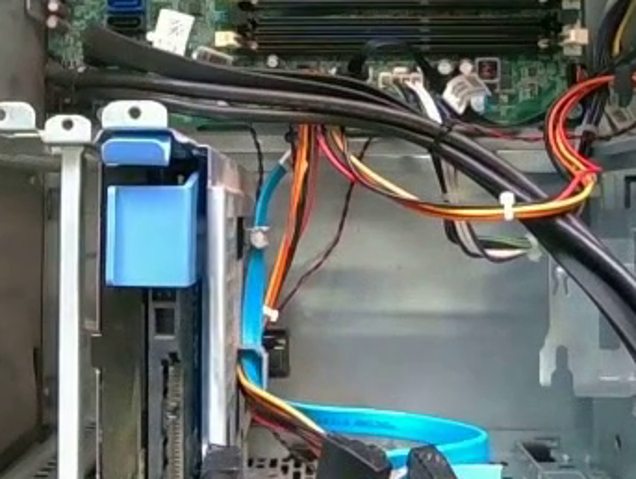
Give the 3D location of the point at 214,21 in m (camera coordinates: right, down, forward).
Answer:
(-0.047, -0.099, 0.325)

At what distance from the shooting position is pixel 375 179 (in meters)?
0.262

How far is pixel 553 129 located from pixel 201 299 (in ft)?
0.551

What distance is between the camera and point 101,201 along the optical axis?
0.632ft

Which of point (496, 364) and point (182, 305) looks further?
point (496, 364)

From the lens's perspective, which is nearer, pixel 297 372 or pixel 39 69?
pixel 39 69

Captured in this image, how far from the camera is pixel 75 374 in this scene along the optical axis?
7.64 inches

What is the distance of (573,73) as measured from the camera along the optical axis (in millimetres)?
320

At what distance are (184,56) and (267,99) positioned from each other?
34 mm

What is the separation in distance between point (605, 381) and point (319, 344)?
0.124 meters

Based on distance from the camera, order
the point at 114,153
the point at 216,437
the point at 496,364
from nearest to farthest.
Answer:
the point at 114,153, the point at 216,437, the point at 496,364

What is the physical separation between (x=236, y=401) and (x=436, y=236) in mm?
146

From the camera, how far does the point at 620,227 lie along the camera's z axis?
0.983 ft

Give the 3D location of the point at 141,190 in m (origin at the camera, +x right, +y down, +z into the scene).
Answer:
(-0.046, -0.013, 0.189)

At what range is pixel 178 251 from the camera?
190 mm

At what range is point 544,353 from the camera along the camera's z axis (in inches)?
11.41

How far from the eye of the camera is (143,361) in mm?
195
